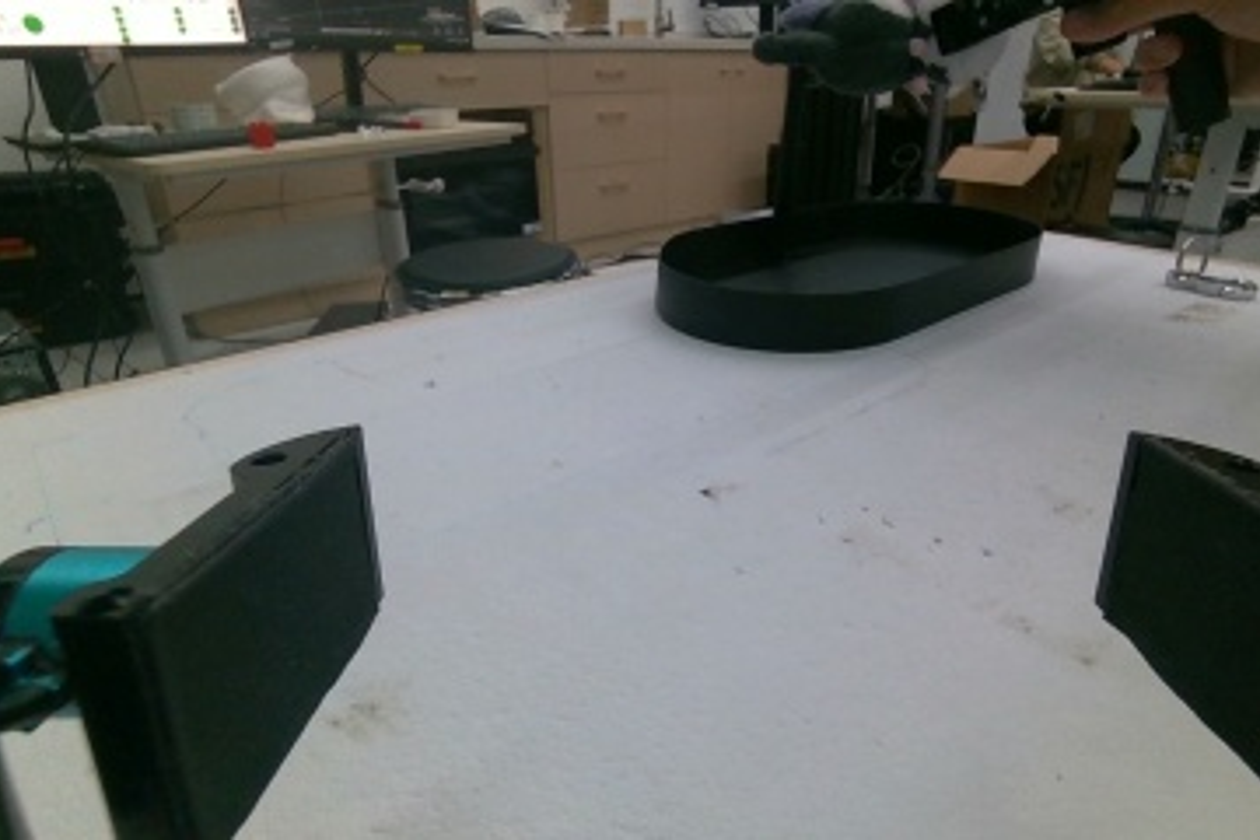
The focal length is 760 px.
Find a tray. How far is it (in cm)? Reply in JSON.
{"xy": [789, 295], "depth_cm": 36.8}
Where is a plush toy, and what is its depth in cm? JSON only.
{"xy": [855, 40], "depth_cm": 42.6}
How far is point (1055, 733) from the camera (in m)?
0.167
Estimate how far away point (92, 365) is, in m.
2.087
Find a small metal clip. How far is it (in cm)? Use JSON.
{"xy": [1195, 281], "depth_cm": 47.5}
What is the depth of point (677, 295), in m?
0.402
